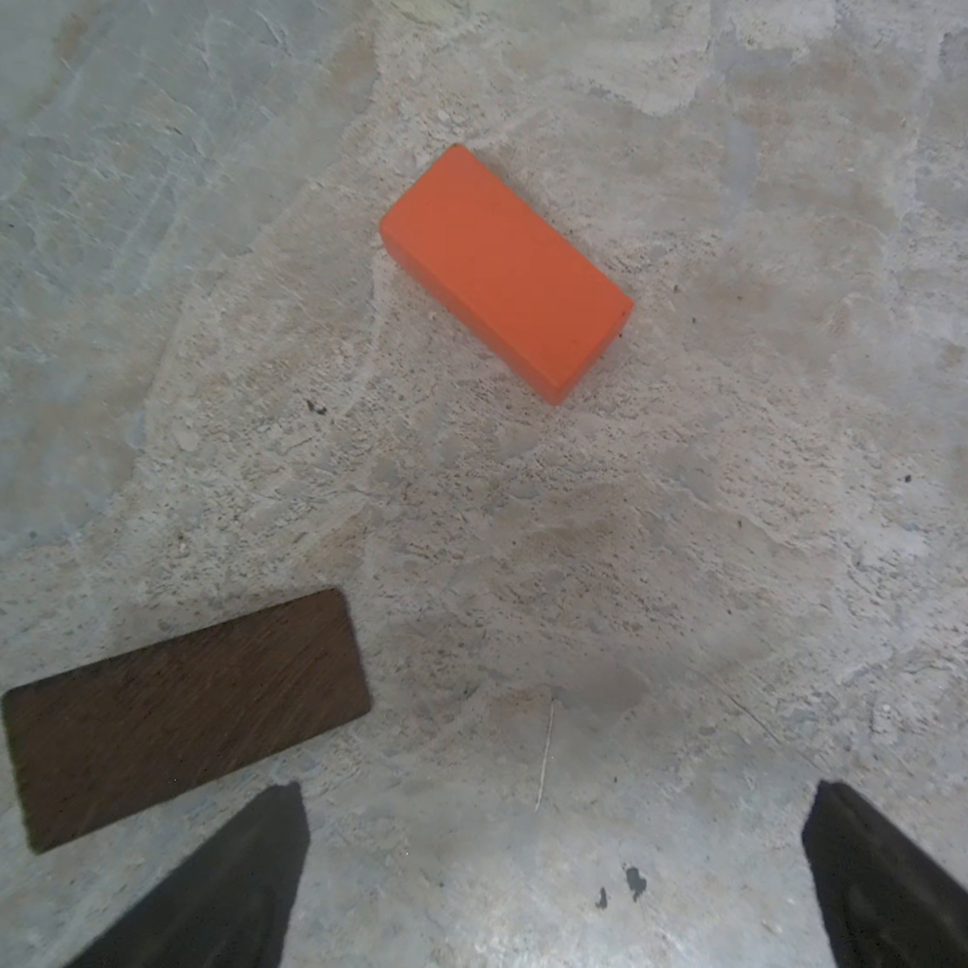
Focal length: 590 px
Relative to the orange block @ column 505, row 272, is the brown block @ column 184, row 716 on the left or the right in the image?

left

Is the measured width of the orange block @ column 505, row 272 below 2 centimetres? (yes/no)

no

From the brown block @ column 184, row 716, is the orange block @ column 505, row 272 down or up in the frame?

up

